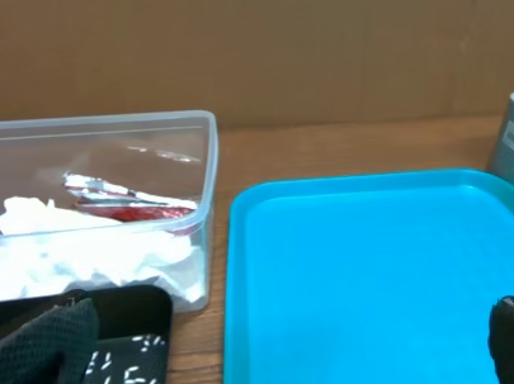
How big is the gap between the gripper tips and the teal tray at 377,260?
[A] 78.8 cm
[B] 47.5 cm
[C] 28.7 cm
[D] 130.5 cm
-> [C]
